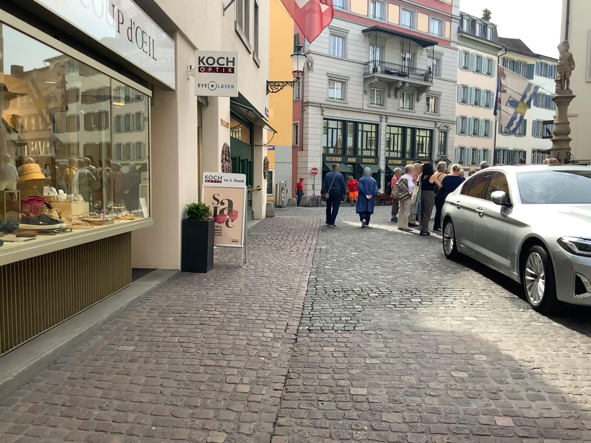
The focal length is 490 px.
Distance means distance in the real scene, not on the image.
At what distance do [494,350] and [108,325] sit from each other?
3129 mm

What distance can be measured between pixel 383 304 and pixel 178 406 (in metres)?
2.65

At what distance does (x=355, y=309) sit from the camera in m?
4.84

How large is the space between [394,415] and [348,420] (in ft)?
0.86

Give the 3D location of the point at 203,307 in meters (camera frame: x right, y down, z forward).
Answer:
(-0.87, 0.85, 4.88)

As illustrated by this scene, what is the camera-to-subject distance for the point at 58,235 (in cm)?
358

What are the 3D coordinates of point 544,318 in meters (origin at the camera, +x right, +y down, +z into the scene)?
(2.29, 0.87, 4.42)

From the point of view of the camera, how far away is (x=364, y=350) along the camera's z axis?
12.3 ft

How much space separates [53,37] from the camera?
11.8 feet

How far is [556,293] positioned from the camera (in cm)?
436

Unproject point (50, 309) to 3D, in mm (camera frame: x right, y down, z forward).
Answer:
(-1841, 672, 3768)

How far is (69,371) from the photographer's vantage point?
10.8 feet

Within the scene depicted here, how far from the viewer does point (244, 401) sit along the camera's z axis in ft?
9.68

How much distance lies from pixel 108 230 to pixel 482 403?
3166mm

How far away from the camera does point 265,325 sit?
4391 millimetres

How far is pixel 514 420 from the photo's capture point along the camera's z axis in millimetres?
2629

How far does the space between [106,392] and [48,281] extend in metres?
1.14
